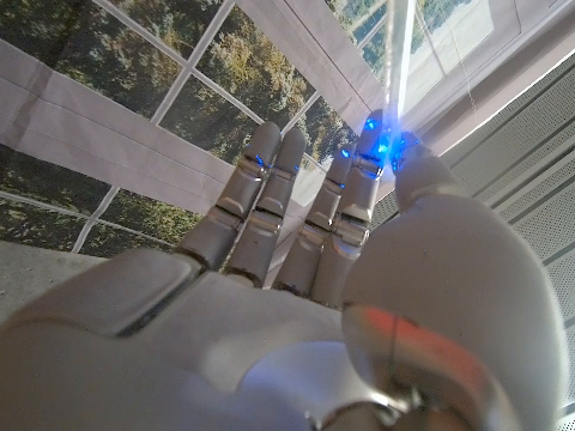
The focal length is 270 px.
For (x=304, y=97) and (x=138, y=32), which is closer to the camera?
(x=138, y=32)

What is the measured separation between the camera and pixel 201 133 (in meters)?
0.542

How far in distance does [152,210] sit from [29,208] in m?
0.195

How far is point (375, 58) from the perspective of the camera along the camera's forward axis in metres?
0.501

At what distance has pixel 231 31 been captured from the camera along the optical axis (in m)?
0.439

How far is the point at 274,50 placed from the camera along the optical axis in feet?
1.533

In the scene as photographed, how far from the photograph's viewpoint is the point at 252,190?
0.430ft

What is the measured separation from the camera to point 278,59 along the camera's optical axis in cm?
47.7

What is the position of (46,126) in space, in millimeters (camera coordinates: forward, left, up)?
(482, 365, 126)

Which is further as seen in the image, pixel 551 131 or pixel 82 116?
pixel 551 131

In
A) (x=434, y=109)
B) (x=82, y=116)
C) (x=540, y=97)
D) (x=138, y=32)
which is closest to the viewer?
(x=138, y=32)

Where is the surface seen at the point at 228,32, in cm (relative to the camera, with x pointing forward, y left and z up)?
(43.9, 8.6, 25.8)

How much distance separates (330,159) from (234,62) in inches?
11.25

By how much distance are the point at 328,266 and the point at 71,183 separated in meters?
0.607

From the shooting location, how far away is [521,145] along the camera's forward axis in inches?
42.67

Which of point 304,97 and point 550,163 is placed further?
point 550,163

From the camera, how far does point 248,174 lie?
13.4cm

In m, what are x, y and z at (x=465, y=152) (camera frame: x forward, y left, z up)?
(1.247, -0.904, 0.295)

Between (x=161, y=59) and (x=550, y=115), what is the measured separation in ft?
4.897

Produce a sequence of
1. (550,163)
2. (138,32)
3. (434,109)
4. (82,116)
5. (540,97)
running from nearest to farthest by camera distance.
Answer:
(138,32), (82,116), (434,109), (550,163), (540,97)

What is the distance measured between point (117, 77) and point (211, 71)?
132 mm

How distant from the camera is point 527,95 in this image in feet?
3.714

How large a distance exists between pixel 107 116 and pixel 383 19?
1.600 feet
